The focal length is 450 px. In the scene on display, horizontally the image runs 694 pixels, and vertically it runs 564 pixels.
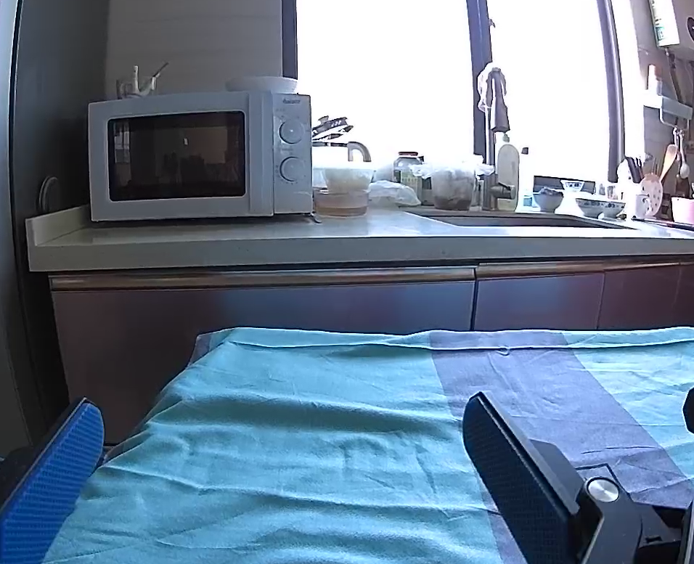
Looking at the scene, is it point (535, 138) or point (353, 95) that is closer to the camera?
point (353, 95)

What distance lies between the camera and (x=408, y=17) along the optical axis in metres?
1.310

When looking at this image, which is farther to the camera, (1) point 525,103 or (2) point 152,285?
(1) point 525,103

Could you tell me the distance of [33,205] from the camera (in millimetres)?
623

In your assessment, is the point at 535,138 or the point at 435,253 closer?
the point at 435,253

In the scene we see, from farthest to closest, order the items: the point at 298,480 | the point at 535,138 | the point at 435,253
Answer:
the point at 535,138 → the point at 435,253 → the point at 298,480

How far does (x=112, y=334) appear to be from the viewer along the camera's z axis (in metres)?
0.649

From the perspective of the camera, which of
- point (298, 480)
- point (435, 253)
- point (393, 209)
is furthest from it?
point (393, 209)

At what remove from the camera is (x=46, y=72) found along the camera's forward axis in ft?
2.050

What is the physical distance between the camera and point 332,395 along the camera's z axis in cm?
37.4

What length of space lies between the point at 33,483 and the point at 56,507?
0.038 ft

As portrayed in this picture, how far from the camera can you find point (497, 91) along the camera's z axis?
3.468 ft

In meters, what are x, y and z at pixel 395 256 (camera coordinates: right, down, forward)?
(0.081, -0.042, 0.743)

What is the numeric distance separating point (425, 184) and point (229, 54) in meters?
0.680

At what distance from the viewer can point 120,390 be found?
67.4cm

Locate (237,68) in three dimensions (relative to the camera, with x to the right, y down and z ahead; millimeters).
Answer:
(-290, -594, 1115)

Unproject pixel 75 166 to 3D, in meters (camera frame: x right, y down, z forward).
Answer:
(-0.586, -0.255, 0.825)

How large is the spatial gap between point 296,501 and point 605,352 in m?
0.403

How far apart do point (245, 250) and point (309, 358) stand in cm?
29.1

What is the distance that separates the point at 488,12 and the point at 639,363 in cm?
143.2

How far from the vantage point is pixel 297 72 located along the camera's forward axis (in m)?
1.242

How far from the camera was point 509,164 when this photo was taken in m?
1.294

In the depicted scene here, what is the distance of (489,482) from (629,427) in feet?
1.020
